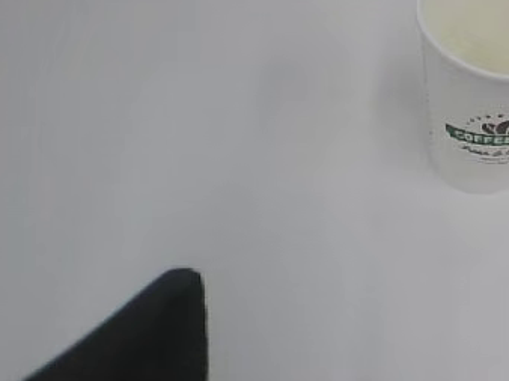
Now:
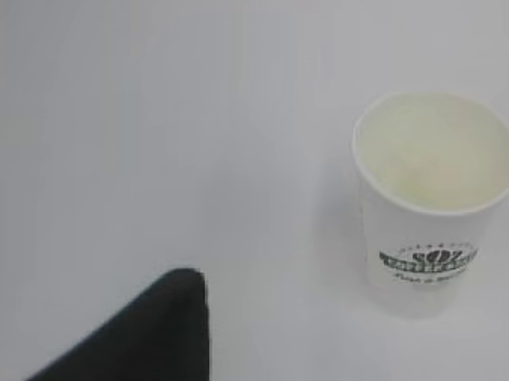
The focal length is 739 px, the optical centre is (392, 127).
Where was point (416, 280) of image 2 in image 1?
[484, 154]
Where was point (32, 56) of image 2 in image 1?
out of view
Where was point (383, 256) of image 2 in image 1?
[449, 128]
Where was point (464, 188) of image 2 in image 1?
out of view
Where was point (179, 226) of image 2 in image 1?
[239, 102]
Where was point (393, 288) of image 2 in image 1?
[460, 161]
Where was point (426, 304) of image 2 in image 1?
[495, 178]
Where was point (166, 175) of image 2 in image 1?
[223, 50]
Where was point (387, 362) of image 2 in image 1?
[455, 235]
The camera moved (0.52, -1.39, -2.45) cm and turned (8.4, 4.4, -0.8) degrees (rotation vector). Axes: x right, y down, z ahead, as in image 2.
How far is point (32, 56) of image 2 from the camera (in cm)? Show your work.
In image 1: out of view, so can't triangulate
Estimated depth ≈ 58.0 cm
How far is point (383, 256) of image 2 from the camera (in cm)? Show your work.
In image 1: (449, 128)
Lens distortion: small
With the camera's turn undone = (449, 128) rotated by (-8.4, -4.4, 0.8) degrees = (392, 237)
Disparity in y = 237 - 256 = -19 px
Pixels from centre = 237 - 127 = 110 px
Depth = (focal length * move down - pixels from centre * move ahead) / disparity = (739 * (-1.39) - 110 * (-2.45)) / (-19) = (-1027.21 - (-269.5)) / (-19) = -757.71 / (-19) = 39.9 cm
